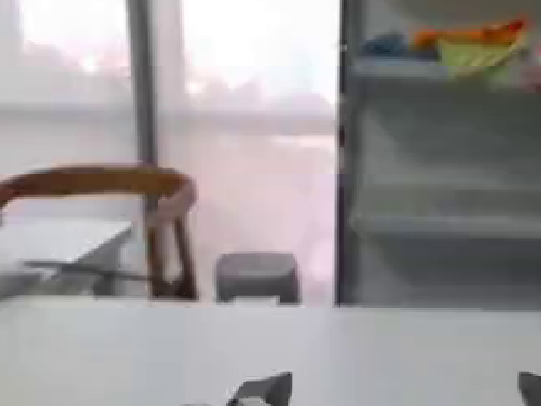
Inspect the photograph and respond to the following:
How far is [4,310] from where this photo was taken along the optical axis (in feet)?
2.209

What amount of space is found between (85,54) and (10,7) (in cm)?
26.6

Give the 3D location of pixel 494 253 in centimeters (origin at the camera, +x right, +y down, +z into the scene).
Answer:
(68.4, 15.1, 160.7)

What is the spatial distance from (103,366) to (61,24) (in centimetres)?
172.5

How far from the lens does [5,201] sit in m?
1.696

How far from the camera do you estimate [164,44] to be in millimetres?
1950

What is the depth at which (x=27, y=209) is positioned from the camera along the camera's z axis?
2043 mm

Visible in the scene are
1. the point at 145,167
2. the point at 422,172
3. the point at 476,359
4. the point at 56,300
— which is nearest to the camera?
the point at 476,359

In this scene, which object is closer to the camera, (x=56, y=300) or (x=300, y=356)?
(x=300, y=356)

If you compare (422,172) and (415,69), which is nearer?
(415,69)

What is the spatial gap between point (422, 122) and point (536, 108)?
335 mm

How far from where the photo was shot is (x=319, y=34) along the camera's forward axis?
182.7cm

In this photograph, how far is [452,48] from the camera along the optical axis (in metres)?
1.210

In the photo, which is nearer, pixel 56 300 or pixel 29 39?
pixel 56 300

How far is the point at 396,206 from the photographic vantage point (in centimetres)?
142.8

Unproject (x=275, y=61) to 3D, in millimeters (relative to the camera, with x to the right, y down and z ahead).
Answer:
(27, -458, 1881)

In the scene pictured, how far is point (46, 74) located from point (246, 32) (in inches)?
27.48

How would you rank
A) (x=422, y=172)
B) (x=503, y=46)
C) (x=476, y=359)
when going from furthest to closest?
(x=422, y=172)
(x=503, y=46)
(x=476, y=359)

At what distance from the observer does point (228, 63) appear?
6.298 feet

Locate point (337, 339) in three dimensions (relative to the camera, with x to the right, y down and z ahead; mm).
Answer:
(70, 140, 561)

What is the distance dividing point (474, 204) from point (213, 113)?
37.39 inches

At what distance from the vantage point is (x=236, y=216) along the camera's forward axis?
2.020 m

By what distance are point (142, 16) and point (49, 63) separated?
36.6cm
